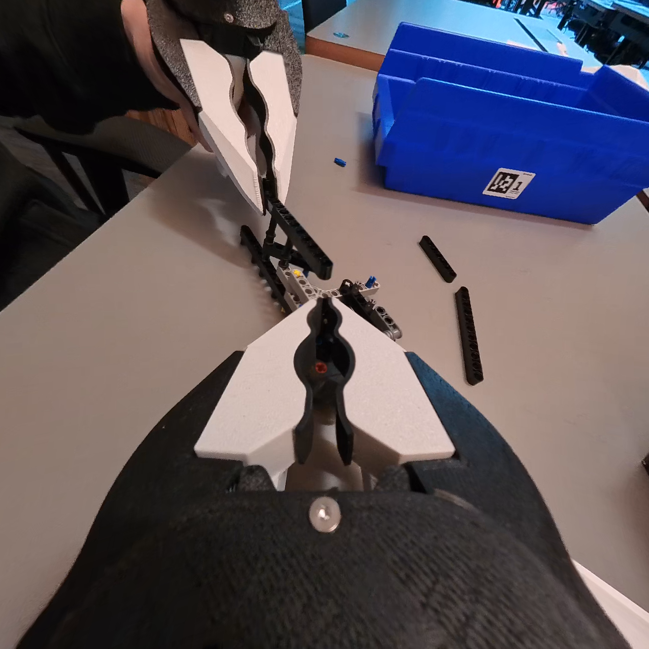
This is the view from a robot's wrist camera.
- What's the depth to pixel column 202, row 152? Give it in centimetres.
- approx. 30.8 cm
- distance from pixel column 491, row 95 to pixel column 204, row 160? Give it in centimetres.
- approx. 28.1 cm
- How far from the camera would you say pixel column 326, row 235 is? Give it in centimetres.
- approx. 25.9 cm
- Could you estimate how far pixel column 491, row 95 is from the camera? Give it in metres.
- approx. 0.228 m
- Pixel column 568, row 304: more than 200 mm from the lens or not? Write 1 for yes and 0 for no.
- 1
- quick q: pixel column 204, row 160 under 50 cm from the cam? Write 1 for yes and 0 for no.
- 1
